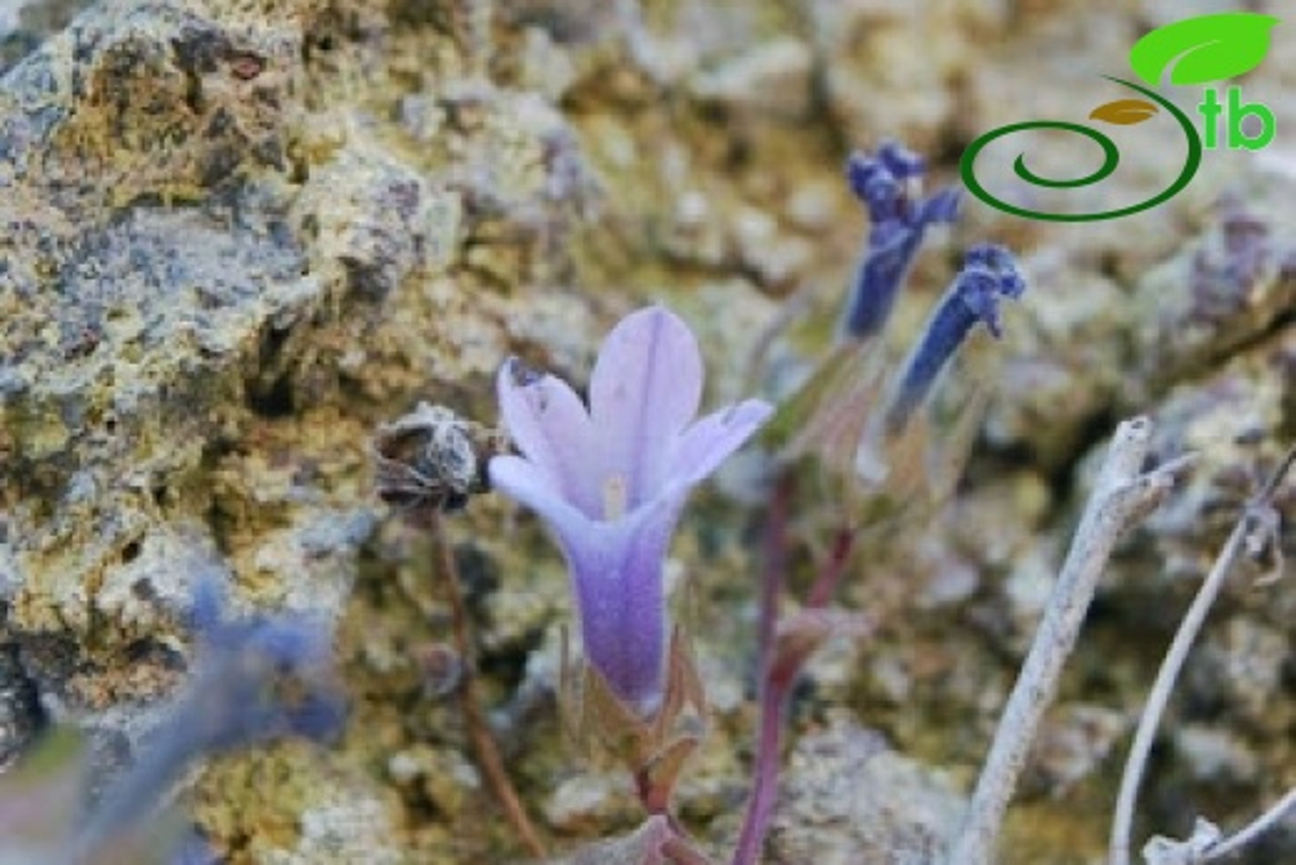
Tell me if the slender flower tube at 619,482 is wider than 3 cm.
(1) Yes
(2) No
(2) No
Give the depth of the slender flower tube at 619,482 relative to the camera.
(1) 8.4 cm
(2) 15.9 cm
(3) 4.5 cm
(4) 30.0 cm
(2) 15.9 cm
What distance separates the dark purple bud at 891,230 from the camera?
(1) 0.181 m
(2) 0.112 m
(1) 0.181 m
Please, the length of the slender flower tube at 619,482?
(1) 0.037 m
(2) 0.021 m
(2) 0.021 m
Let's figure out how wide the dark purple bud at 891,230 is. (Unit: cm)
0.5 cm
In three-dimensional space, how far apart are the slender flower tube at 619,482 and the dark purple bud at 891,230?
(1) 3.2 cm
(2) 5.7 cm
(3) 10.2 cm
(1) 3.2 cm
